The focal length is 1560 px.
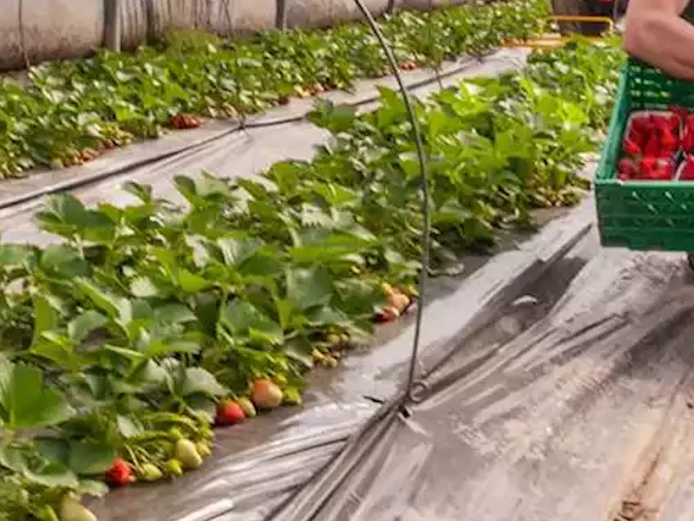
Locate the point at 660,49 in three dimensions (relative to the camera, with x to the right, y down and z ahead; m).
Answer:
(0.83, -0.56, 4.11)

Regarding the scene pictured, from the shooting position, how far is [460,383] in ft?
11.7

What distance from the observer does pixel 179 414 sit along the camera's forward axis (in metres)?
2.96

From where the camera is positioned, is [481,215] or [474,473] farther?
[481,215]

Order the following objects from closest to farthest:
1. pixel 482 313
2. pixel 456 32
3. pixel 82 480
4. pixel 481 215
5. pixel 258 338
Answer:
pixel 82 480 → pixel 258 338 → pixel 482 313 → pixel 481 215 → pixel 456 32

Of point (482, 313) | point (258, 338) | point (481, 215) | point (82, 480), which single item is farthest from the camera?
point (481, 215)

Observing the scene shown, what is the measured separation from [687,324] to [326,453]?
138cm

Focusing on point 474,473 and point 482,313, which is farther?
point 482,313

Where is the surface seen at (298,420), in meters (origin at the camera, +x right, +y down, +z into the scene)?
(-0.10, 0.33, 3.21)

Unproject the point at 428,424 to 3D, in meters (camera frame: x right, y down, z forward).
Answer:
(0.17, 0.34, 3.27)

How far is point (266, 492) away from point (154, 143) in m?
4.30

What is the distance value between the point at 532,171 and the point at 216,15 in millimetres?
6851

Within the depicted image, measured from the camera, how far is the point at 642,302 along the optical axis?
4248 mm

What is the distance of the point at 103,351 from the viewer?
301 cm

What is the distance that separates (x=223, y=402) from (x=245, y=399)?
74 millimetres

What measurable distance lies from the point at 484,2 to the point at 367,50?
840 centimetres

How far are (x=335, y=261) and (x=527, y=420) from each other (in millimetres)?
660

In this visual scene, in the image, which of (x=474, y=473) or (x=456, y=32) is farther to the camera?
(x=456, y=32)

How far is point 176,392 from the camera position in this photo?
3.00 metres

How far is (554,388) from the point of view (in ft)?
11.7

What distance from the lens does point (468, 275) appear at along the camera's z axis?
175 inches

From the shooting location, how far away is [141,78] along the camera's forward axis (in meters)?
8.00

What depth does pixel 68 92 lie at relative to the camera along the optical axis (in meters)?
7.62
